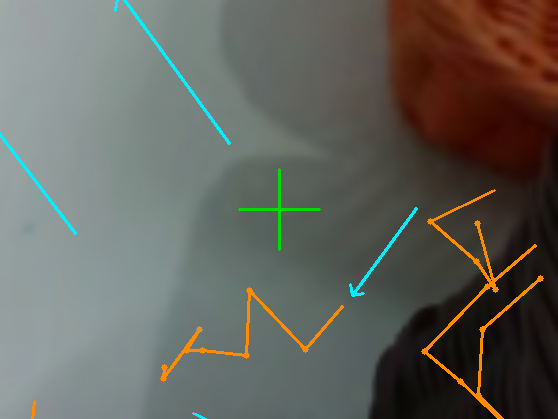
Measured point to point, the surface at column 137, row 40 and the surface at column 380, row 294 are 11.2 cm apart.
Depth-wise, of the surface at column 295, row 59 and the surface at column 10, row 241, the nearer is the surface at column 10, row 241.
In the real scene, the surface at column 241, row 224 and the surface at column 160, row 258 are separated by 2.9 cm, point to point.
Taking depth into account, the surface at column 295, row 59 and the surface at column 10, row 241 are 11.7 cm apart.
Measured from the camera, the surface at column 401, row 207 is 37.2 cm away.
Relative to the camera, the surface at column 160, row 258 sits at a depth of 33.7 cm.
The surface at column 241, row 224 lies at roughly 35.1 cm from the camera.
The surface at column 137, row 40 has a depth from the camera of 37.0 cm.
